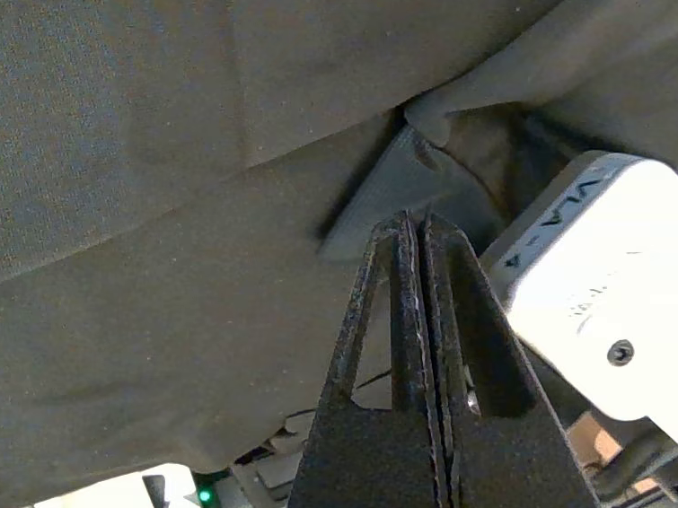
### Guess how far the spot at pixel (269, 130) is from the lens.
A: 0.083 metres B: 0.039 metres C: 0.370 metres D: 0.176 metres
D

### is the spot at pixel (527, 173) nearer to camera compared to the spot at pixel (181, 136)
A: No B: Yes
A

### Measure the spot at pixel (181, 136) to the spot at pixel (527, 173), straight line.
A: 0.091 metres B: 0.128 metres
B

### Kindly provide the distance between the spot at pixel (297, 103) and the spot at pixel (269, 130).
0.012 metres

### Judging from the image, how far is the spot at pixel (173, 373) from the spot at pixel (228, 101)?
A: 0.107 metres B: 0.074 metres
A

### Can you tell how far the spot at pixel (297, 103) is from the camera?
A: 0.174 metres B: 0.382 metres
A

